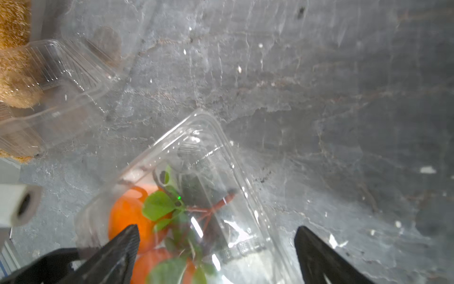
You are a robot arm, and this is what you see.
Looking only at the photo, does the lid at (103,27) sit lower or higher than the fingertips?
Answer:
higher
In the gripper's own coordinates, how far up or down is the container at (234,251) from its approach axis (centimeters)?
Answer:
down 6.6 cm
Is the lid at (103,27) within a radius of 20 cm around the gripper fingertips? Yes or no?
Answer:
no
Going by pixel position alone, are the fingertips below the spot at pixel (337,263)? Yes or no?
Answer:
no
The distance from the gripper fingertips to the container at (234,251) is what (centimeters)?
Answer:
7.3 cm
